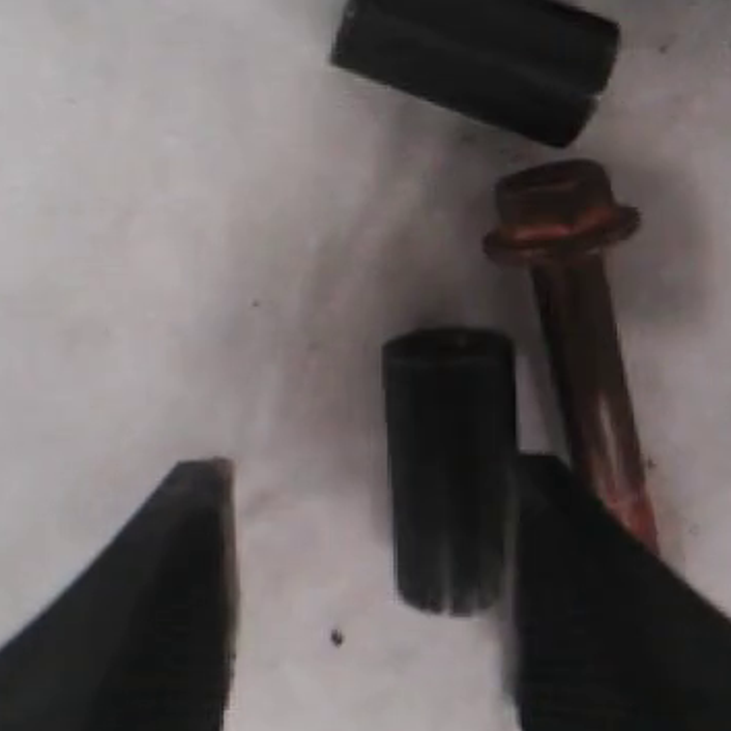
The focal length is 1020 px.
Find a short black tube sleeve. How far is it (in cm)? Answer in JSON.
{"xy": [452, 464], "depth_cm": 12.9}
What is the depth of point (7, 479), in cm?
14.2
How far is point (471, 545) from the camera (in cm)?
13.1
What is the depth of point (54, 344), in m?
0.14
